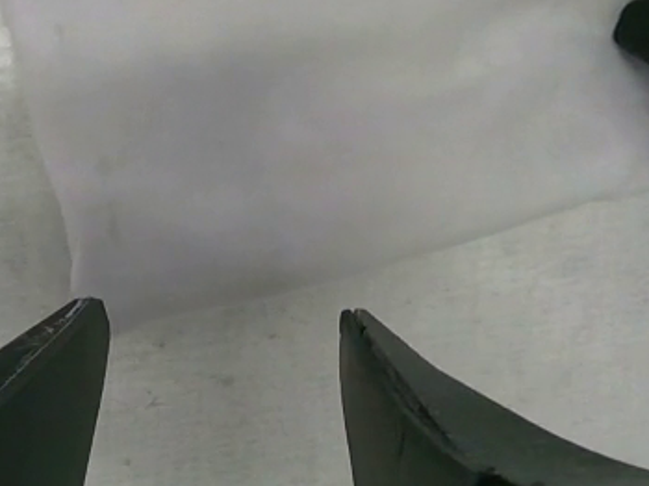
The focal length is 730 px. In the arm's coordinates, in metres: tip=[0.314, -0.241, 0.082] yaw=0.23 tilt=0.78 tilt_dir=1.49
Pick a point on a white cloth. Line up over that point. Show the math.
White cloth: at (312, 15)
Going straight down, the gripper lands at: (159, 258)
Offset right in the image ~ 0.043 m
Offset up in the image ~ 0.071 m
Image right, in the arm's axes = (cos(yaw), sin(yaw)) = (cos(0.23), sin(0.23)) = (0.974, 0.228)
Image up, in the arm's axes = (-sin(yaw), cos(yaw)) = (-0.228, 0.974)
Move = offset right * image right + offset up * image up = 0.043 * (0.974, 0.228) + 0.071 * (-0.228, 0.974) = (0.026, 0.079) m
Target = tip + move = (0.314, -0.241) + (0.026, 0.079) = (0.340, -0.162) m
Length of the move = sqrt(0.026**2 + 0.079**2) = 0.083 m
Lined up before the move (within 0.02 m)? 0.083 >= 0.02, so no
